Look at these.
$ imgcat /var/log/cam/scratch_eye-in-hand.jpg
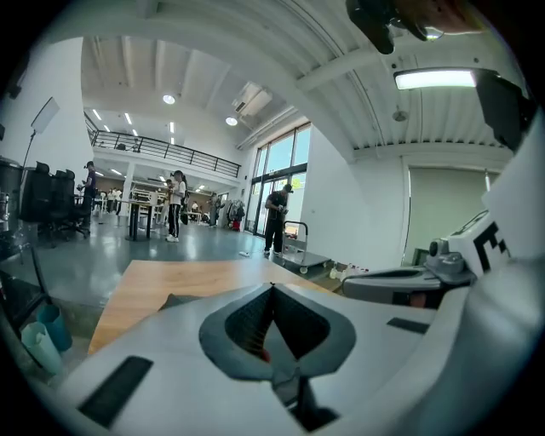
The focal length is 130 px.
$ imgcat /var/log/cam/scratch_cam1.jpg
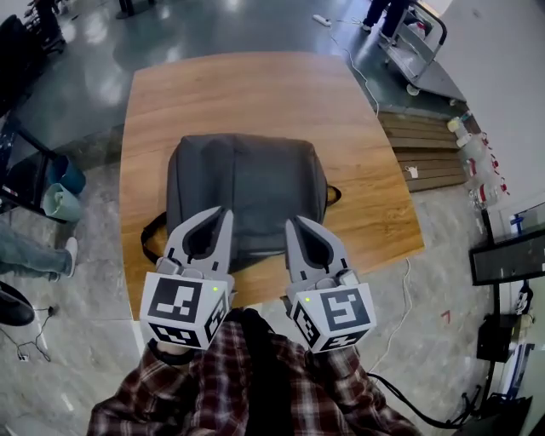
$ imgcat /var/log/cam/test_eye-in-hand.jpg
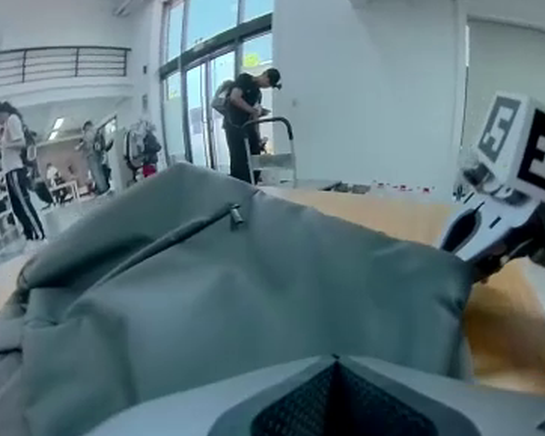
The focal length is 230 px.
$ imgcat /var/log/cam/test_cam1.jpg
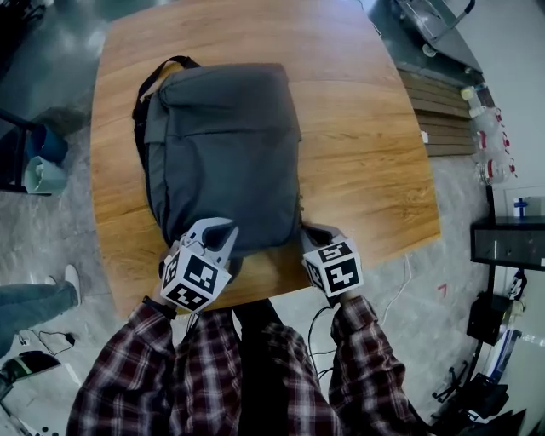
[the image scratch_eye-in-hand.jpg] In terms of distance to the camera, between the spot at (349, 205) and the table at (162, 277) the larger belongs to the spot at (349, 205).
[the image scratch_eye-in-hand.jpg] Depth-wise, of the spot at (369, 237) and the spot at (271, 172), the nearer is the spot at (369, 237).
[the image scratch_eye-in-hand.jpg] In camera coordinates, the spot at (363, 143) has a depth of 2.06 metres.
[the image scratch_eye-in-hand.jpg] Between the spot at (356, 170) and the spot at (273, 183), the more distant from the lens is the spot at (273, 183).
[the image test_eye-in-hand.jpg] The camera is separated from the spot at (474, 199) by 0.16 metres.
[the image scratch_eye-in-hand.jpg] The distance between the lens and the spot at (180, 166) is 4.92 metres.
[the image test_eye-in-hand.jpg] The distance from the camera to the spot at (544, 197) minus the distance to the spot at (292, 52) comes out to -2.68 metres.
